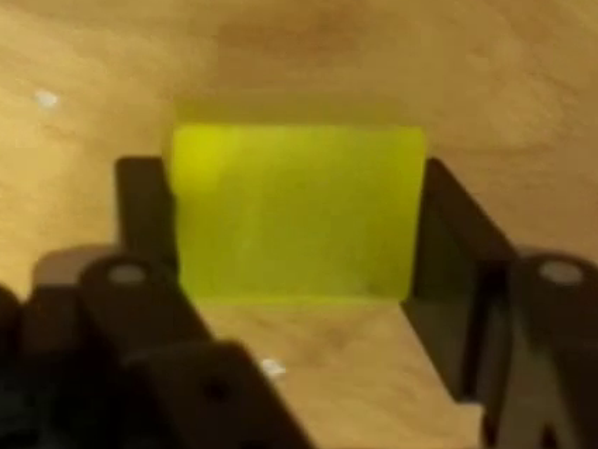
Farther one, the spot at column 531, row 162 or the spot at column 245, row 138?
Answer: The spot at column 531, row 162.
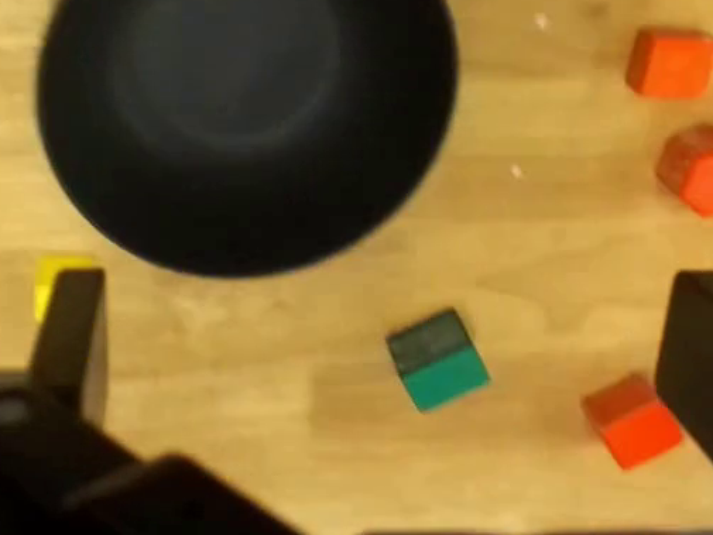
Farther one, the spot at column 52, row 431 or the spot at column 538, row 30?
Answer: The spot at column 538, row 30.
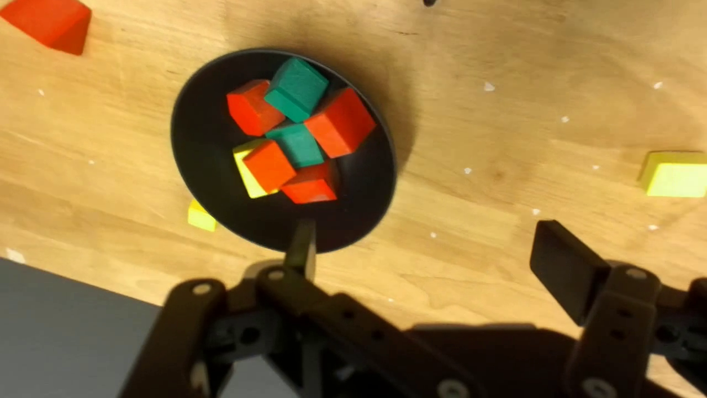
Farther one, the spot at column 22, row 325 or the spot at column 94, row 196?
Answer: The spot at column 22, row 325.
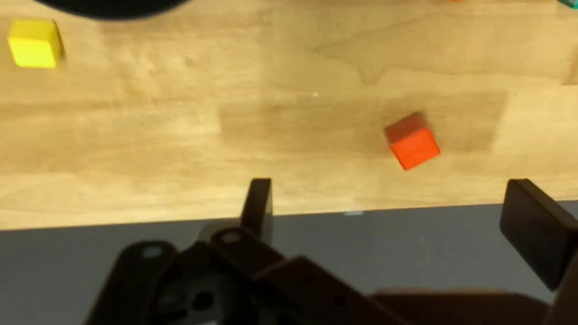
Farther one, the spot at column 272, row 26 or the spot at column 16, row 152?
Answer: The spot at column 16, row 152.
